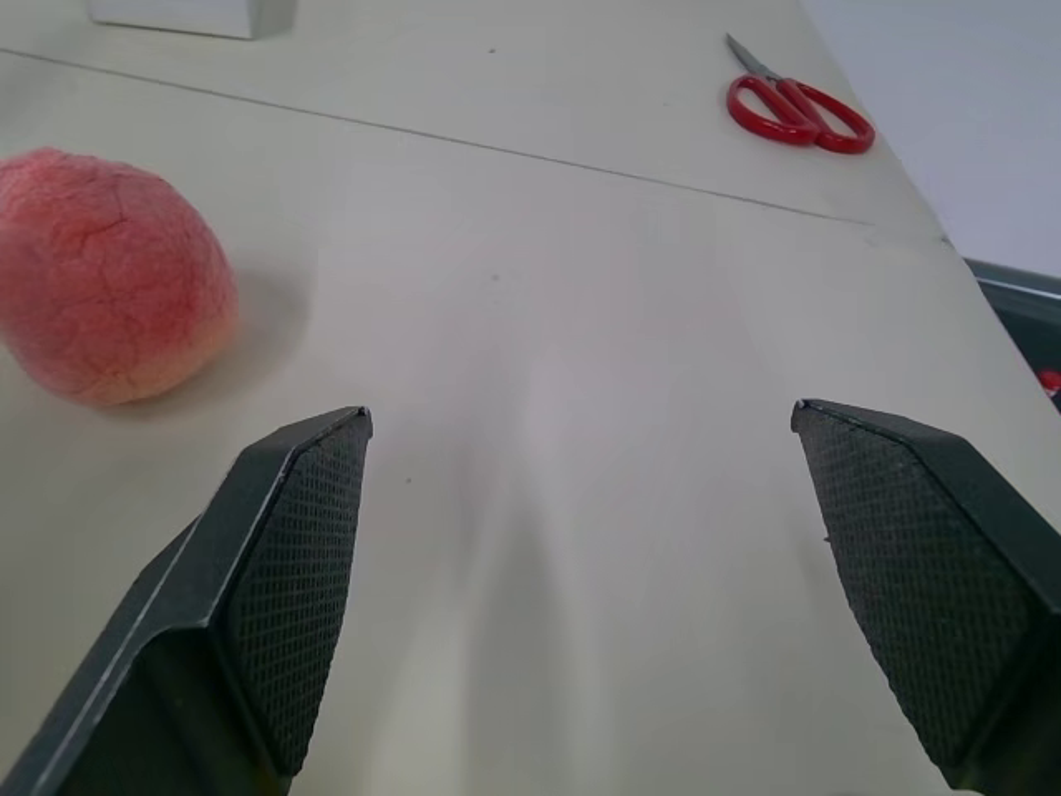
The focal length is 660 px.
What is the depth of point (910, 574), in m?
0.07
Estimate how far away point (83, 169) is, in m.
0.16
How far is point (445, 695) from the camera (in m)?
0.14
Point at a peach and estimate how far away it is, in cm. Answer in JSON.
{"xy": [108, 276], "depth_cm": 15.4}
